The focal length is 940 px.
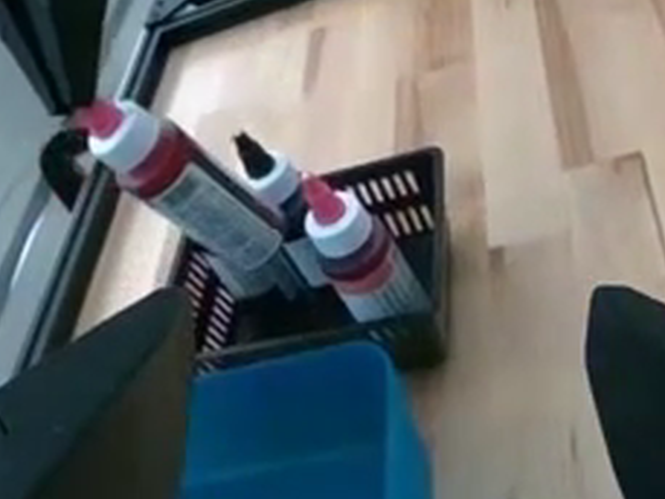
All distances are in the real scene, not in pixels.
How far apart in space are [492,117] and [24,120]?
251.8cm

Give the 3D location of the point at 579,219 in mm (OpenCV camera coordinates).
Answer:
(128, -17, 491)

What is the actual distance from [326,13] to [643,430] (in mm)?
688

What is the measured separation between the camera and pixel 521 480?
410mm

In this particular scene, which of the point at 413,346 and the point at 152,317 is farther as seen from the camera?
the point at 413,346

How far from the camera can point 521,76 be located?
1.939ft

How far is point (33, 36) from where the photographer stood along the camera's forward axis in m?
0.358

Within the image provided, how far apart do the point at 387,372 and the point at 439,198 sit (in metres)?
0.111

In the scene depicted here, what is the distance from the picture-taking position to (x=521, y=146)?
0.547 metres

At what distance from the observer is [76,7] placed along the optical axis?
35.4cm

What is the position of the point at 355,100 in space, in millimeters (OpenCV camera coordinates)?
(16, -105, 651)

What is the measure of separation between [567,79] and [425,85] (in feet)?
0.325

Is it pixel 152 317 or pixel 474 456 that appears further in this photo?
pixel 474 456

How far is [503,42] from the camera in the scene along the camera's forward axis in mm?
622

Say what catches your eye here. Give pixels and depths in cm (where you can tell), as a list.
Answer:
- small black wire basket [425, 326]
- red-and-white squeeze bottle [172, 187]: 38.9 cm

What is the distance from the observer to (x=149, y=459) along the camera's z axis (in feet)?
0.289

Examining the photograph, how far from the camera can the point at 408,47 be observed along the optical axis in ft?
2.186

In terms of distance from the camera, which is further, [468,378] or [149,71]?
[149,71]
